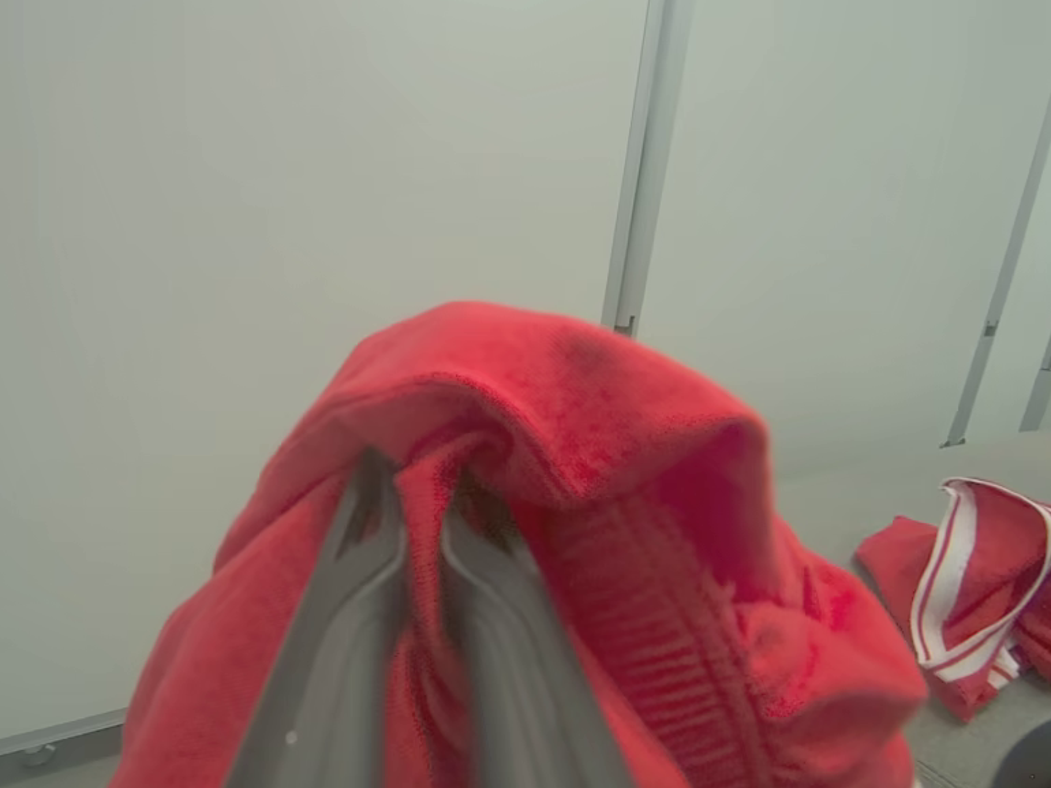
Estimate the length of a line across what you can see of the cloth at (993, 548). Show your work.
Actual size ≈ 12.9 cm
Edges: (978, 479), (1021, 670)
Apparent size = sqrt((1021 - 978)^2 + (670 - 479)^2) = 196 px
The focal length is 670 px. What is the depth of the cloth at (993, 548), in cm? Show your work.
Distance from the camera = focal length * actual size / apparent size = 670 * 12.9 / 196 = 44.1 cm
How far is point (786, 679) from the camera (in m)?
0.09
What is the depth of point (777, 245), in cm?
102.2
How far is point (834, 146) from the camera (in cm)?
101.0
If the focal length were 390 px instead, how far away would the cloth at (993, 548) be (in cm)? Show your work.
Distance from the camera = focal length * actual size / apparent size = 390 * 12.9 / 196 = 25.7 cm
